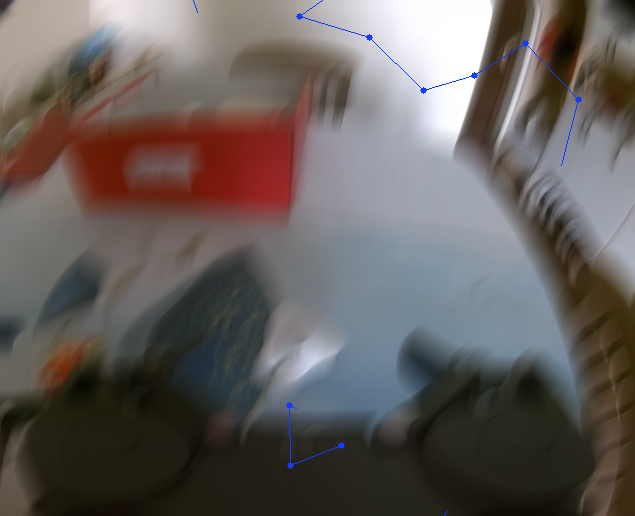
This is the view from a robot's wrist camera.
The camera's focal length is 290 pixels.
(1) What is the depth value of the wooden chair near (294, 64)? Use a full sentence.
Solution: Measured from the camera, the wooden chair near (294, 64) is 88.8 cm away.
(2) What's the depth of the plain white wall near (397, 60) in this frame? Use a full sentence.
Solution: The plain white wall near (397, 60) sits 85.6 cm from the camera.
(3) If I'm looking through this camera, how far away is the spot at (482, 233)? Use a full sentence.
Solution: Relative to the camera, the spot at (482, 233) sits at a depth of 31.5 cm.
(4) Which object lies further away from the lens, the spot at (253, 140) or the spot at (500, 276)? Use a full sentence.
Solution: Of the spot at (253, 140) and the spot at (500, 276), the camera is farther from the spot at (500, 276).
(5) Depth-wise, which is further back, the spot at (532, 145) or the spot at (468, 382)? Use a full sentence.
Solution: Ranking the spot at (532, 145) and the spot at (468, 382) by depth, the farther comes out as the spot at (532, 145).
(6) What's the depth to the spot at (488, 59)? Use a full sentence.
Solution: The estimated depth of the spot at (488, 59) from the camera is 180.5 cm.
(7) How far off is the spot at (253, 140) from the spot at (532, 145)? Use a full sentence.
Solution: The Euclidean distance from the spot at (532, 145) to the spot at (253, 140) measures 266.2 cm.
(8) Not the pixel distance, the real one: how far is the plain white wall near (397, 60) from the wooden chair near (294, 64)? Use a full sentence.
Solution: The distance separating the plain white wall near (397, 60) and the wooden chair near (294, 64) is roughly 38.3 cm.
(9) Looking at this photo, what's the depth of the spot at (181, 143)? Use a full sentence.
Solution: The distance from the camera to the spot at (181, 143) is 23.5 cm.
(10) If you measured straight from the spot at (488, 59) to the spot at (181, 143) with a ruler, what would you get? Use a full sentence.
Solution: Going straight from the spot at (488, 59) to the spot at (181, 143) covers 297.4 cm.
